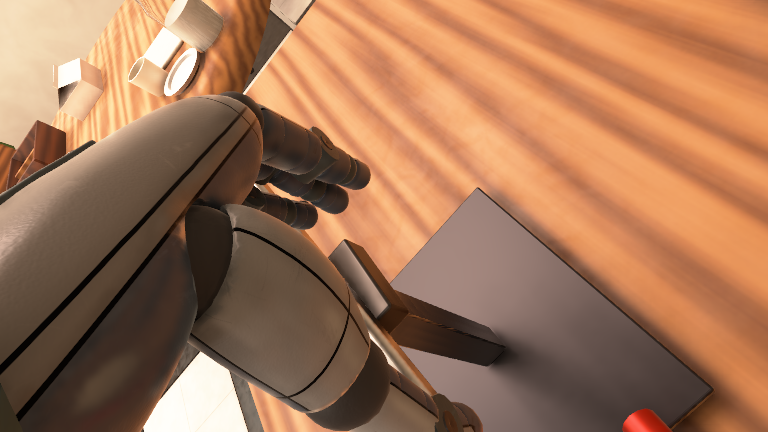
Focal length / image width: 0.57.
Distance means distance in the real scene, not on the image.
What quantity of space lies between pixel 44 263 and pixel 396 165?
1.611 ft

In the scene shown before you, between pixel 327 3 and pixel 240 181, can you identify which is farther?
pixel 327 3

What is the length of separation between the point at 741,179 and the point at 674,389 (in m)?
0.160

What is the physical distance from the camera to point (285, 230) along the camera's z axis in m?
0.089

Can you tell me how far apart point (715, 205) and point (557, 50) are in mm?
218

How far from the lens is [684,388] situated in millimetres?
287

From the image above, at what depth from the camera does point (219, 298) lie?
78 mm

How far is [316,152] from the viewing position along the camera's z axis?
0.517 feet

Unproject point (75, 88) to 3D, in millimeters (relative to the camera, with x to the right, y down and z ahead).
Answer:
(-985, -407, 1427)

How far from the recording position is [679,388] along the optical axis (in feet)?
0.947

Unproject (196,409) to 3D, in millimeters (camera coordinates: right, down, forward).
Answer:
(-782, 807, 1864)

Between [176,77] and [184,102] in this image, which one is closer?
[184,102]

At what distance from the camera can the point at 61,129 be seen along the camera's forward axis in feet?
5.385

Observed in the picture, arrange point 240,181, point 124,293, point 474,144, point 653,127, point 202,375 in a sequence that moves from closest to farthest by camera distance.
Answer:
point 124,293
point 240,181
point 653,127
point 474,144
point 202,375

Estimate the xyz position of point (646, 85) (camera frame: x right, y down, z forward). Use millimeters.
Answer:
(229, -114, 390)

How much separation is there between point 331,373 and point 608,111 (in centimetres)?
39.8

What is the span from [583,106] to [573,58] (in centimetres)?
5.9

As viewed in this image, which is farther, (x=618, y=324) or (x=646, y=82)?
(x=646, y=82)

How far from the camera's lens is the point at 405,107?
0.566m

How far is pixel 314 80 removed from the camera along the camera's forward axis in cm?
71.8

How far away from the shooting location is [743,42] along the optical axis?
35.6 cm

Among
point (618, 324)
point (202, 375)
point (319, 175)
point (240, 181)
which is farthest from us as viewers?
point (202, 375)

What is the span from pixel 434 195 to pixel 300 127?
0.347 metres
